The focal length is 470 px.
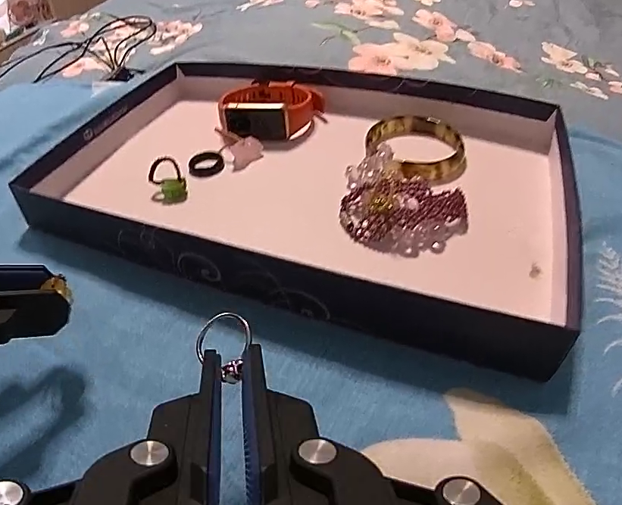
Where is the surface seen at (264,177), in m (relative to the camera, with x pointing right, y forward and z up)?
(-0.027, 0.270, 0.044)

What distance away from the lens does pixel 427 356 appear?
17.6cm

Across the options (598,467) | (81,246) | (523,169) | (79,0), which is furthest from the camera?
(79,0)

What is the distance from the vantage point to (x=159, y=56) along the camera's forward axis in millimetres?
779

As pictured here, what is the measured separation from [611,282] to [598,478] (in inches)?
4.01

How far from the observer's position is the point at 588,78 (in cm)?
60.5

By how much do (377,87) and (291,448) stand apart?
27.2 centimetres

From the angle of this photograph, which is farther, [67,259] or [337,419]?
[67,259]

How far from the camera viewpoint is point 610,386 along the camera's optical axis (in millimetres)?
156

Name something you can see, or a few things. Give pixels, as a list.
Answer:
- silver key ring [223, 335]

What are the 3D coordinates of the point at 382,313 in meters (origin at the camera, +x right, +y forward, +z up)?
(0.027, 0.173, -0.022)

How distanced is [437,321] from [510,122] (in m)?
0.181

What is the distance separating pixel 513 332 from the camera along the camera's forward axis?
15.2 centimetres

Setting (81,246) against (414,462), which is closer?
(414,462)

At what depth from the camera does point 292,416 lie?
0.095 m

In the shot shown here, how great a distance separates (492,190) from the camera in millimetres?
249

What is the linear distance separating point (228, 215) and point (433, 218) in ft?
0.352

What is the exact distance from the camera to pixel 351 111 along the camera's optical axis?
319mm
